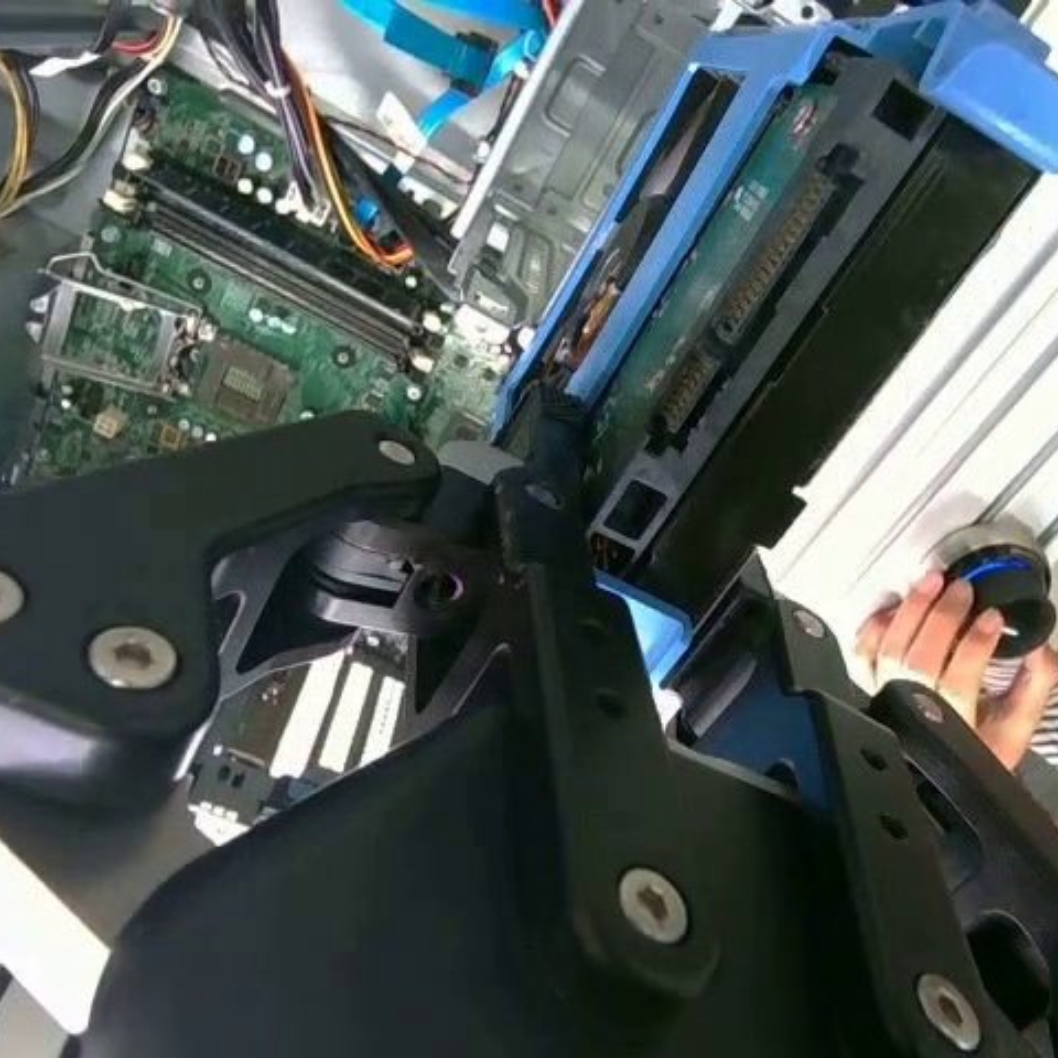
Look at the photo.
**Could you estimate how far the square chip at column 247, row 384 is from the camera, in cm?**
44.1 centimetres

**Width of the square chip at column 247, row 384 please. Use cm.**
4.0 centimetres

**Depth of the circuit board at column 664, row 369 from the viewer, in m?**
0.131 metres

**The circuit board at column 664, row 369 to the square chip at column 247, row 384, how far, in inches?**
14.2 inches

